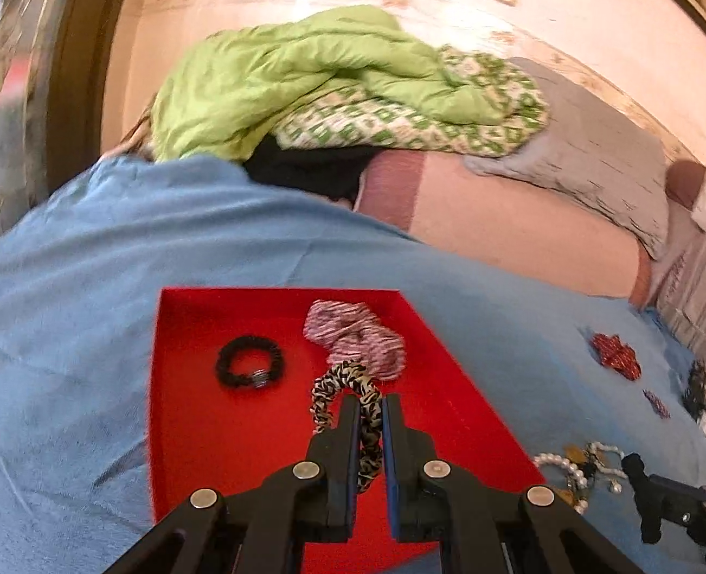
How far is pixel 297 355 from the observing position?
273 millimetres

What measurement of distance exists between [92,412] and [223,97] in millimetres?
570

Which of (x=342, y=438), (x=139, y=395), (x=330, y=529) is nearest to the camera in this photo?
(x=330, y=529)

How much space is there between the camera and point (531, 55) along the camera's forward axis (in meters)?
0.660

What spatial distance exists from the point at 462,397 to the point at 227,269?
10.90 inches

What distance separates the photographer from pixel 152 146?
1.843ft

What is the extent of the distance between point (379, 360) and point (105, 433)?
211mm

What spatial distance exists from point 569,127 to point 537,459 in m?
0.709

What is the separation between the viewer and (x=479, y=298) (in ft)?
1.531

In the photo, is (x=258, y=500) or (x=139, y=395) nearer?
(x=258, y=500)

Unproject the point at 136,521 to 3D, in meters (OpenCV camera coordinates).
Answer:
(-0.123, 0.124, 0.120)

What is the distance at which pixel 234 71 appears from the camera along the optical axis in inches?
20.82

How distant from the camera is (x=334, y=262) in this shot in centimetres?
44.2

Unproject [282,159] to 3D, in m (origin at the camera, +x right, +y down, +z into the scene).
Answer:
(-0.139, -0.252, 0.614)

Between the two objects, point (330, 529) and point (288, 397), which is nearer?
point (330, 529)

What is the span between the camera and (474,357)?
33.7cm

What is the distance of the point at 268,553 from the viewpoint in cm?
4.4

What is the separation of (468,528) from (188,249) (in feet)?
1.245

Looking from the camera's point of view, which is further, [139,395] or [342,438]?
[139,395]

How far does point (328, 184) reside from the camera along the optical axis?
0.654m

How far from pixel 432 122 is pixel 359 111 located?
0.141 metres

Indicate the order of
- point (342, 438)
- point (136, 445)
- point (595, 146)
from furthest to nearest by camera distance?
1. point (595, 146)
2. point (136, 445)
3. point (342, 438)

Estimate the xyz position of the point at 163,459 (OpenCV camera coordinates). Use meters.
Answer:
(-0.116, 0.100, 0.157)
